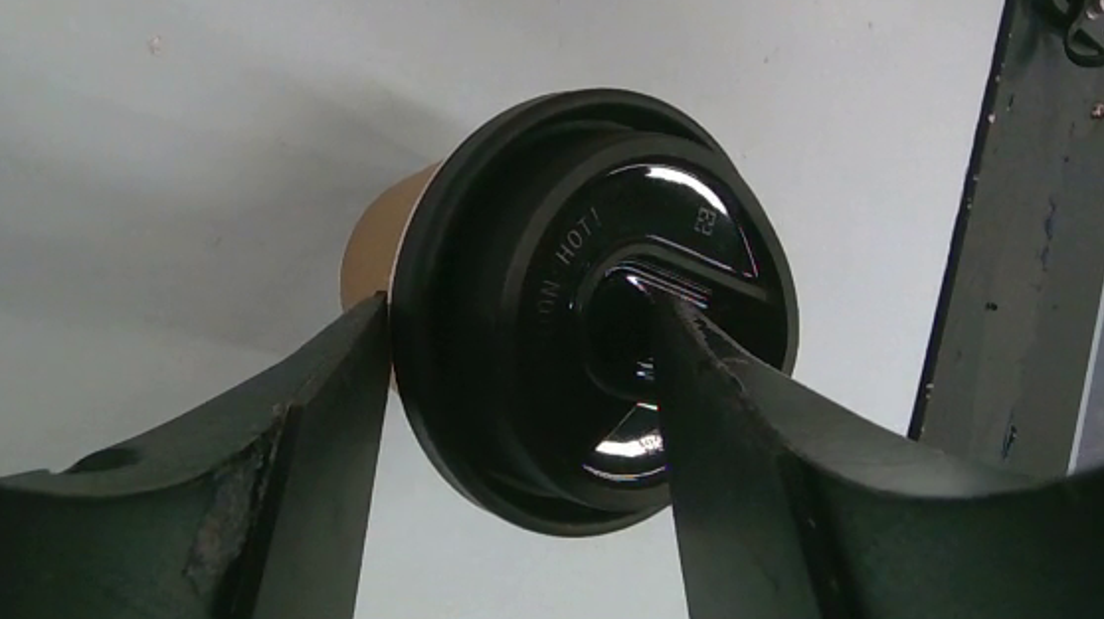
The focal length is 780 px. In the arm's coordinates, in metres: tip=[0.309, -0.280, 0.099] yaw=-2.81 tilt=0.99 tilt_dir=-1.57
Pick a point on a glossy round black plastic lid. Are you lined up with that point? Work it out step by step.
Glossy round black plastic lid: pixel (590, 202)
Going straight down, the gripper lands at: (519, 319)
Offset right in the picture ≈ 0.004 m
Offset up in the picture ≈ 0.021 m
Picture right, in the arm's axes = (cos(yaw), sin(yaw)) = (cos(-2.81), sin(-2.81)) = (-0.946, -0.326)
Picture up, in the arm's axes = (-sin(yaw), cos(yaw)) = (0.326, -0.946)
Move = offset right × picture right + offset up × picture up = 0.004 × (-0.946, -0.326) + 0.021 × (0.326, -0.946) = (0.003, -0.021) m
Target = tip + move = (0.309, -0.280) + (0.003, -0.021) = (0.312, -0.301) m
Distance to move = √(0.003² + (-0.021)²) = 0.021 m
Lined up (within 0.02 m)? 0.021 ≥ 0.02, so no
